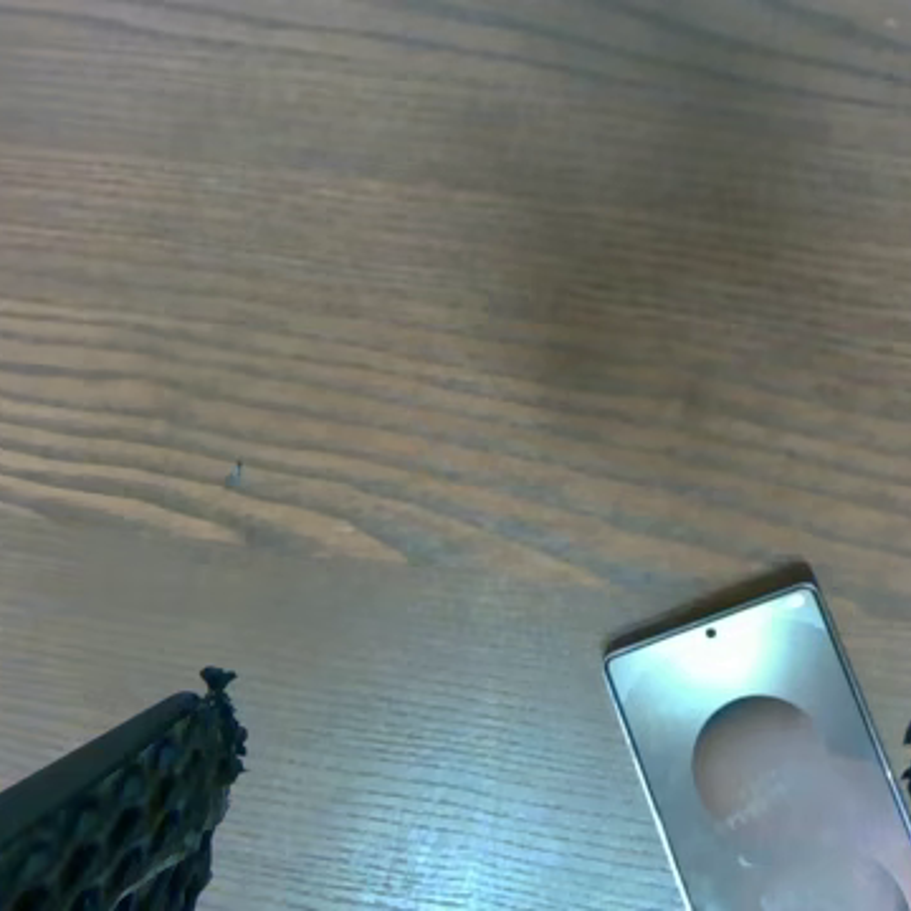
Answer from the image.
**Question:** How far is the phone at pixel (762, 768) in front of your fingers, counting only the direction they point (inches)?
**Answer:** 5.0 in

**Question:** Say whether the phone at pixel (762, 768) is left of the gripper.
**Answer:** no

